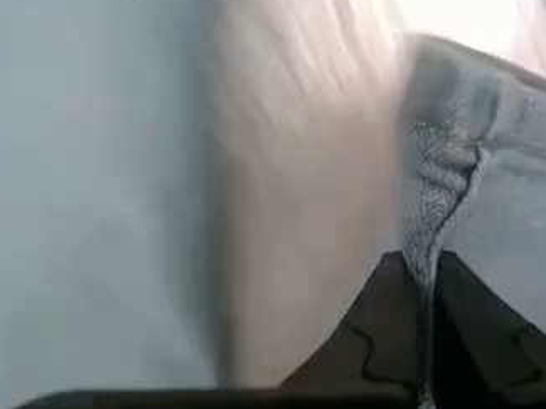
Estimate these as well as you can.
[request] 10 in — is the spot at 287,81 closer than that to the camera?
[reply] yes
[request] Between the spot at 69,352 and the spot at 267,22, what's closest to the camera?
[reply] spot at 267,22
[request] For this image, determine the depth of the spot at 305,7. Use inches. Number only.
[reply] 7.2
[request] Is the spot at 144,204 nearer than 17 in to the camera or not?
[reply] yes
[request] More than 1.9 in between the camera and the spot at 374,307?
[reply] yes
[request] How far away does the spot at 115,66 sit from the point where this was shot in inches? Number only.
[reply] 8.0
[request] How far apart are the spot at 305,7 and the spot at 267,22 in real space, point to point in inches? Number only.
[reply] 0.6
